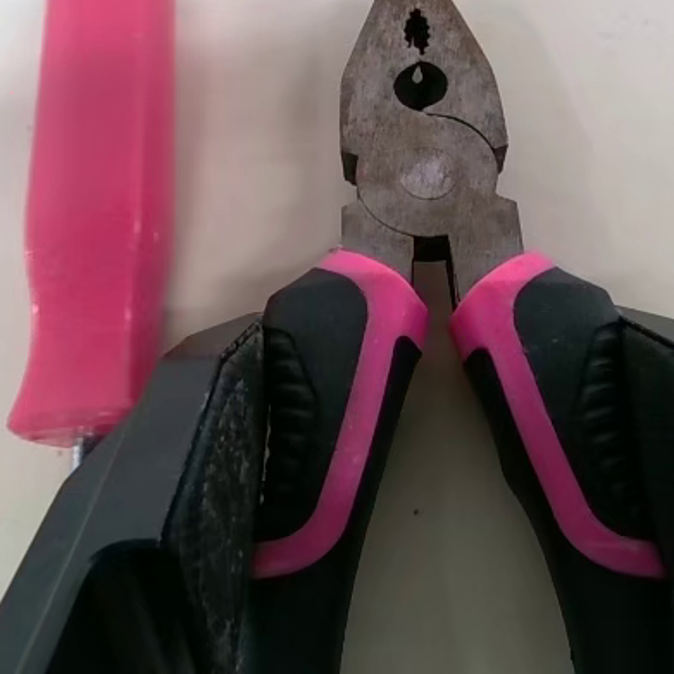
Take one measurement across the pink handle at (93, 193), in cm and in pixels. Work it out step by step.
Actual size ≈ 2.0 cm
Endpoints: (30, 188), (171, 200)
Size in the image = √((171 - 30)² + (200 - 188)²) = 142 px
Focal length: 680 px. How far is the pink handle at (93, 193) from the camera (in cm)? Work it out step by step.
Distance = focal length · actual size / size in the image = 680 · 2.0 / 142 = 9.6 cm
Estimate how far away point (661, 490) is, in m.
0.072
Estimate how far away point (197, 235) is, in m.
0.114
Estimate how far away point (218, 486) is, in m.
0.064
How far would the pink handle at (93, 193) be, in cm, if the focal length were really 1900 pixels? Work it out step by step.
Distance = focal length · actual size / size in the image = 1900 · 2.0 / 142 = 26.8 cm
